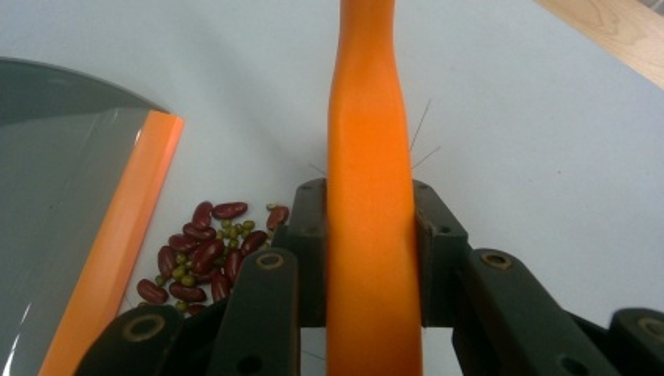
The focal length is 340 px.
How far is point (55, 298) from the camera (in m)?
0.144
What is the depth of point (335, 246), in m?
0.084
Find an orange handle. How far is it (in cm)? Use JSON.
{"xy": [375, 337], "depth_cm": 7.6}
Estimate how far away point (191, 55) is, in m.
0.196
